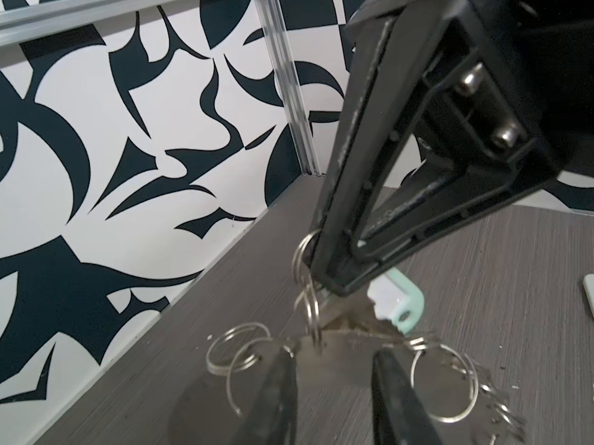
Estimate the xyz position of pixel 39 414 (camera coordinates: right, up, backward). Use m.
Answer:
(-0.331, -0.229, -0.523)

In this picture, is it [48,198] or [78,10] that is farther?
[48,198]

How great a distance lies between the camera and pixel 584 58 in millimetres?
70

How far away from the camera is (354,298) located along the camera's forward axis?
0.396 feet

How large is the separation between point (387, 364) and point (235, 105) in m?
0.659

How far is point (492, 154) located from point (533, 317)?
0.400 m

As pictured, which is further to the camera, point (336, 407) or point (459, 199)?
point (336, 407)

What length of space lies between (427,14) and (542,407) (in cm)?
39.7

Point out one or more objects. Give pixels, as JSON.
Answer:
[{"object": "keys", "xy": [314, 310]}]

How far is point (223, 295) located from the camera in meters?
0.591

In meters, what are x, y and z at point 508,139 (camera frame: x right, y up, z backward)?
(0.060, 0.022, -0.091)

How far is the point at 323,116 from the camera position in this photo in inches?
30.28

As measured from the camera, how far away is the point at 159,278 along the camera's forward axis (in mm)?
619

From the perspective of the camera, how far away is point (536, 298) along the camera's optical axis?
41.9 centimetres

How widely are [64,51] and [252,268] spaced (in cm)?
39.4

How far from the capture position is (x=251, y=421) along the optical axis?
0.250 ft

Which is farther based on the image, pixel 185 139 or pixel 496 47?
pixel 185 139

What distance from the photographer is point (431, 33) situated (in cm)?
7.5
